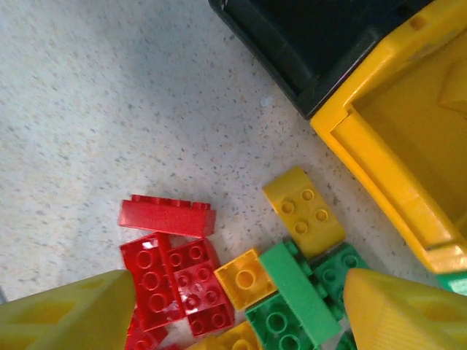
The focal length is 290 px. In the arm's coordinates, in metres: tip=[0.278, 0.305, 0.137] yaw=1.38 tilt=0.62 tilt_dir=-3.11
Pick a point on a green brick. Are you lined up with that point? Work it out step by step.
Green brick: at (290, 275)
Spot straight below the gripper: (261, 250)
Error right in the picture ≈ 0.018 m
Error up in the picture ≈ -0.015 m
Picture right, in the arm's axes = (cos(yaw), sin(yaw)) = (cos(1.38), sin(1.38)) = (0.190, 0.982)
Picture up, in the arm's axes = (-sin(yaw), cos(yaw)) = (-0.982, 0.190)
Move = error right × picture right + error up × picture up = 0.018 × (0.190, 0.982) + (-0.015) × (-0.982, 0.190) = (0.018, 0.015) m
Goal = tip + move = (0.278, 0.305) + (0.018, 0.015) = (0.296, 0.320) m
Length of the move = √(0.018² + 0.015²) = 0.023 m
Lined up (within 0.02 m)? 0.023 ≥ 0.02, so no
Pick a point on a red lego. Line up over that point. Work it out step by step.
Red lego: at (176, 216)
Spot straight below the gripper: (261, 250)
Error right in the picture ≈ -0.057 m
Error up in the picture ≈ 0.023 m
Picture right, in the arm's axes = (cos(yaw), sin(yaw)) = (cos(1.38), sin(1.38)) = (0.190, 0.982)
Picture up, in the arm's axes = (-sin(yaw), cos(yaw)) = (-0.982, 0.190)
Move = error right × picture right + error up × picture up = -0.057 × (0.190, 0.982) + 0.023 × (-0.982, 0.190) = (-0.033, -0.052) m
Goal = tip + move = (0.278, 0.305) + (-0.033, -0.052) = (0.245, 0.253) m
Length of the move = √((-0.033)² + (-0.052)²) = 0.062 m
Lined up to begin with (within 0.02 m)? 0.062 ≥ 0.02, so no
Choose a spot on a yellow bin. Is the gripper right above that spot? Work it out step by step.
Yellow bin: at (392, 122)
Spot straight below the gripper: (261, 250)
Error right in the picture ≈ 0.095 m
Error up in the picture ≈ 0.088 m
Picture right, in the arm's axes = (cos(yaw), sin(yaw)) = (cos(1.38), sin(1.38)) = (0.190, 0.982)
Picture up, in the arm's axes = (-sin(yaw), cos(yaw)) = (-0.982, 0.190)
Move = error right × picture right + error up × picture up = 0.095 × (0.190, 0.982) + 0.088 × (-0.982, 0.190) = (-0.068, 0.110) m
Goal = tip + move = (0.278, 0.305) + (-0.068, 0.110) = (0.210, 0.415) m
Length of the move = √((-0.068)² + 0.110²) = 0.129 m
Lined up (within 0.02 m)? 0.129 ≥ 0.02, so no
